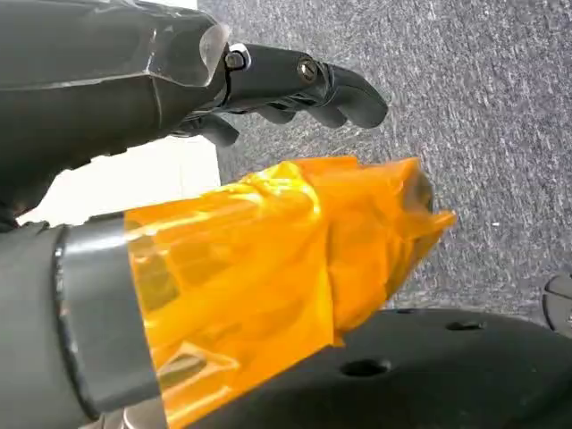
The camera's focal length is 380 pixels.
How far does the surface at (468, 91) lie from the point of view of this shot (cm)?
Around 53.3 cm.
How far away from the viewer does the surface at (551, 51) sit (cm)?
Looks like 45.7 cm.
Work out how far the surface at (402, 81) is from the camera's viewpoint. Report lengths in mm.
Roughly 613 mm from the viewpoint.
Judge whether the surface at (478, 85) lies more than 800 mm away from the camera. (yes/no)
No.
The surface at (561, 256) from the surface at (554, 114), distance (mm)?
Best guess: 170 mm.
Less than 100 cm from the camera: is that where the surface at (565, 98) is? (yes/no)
Yes.
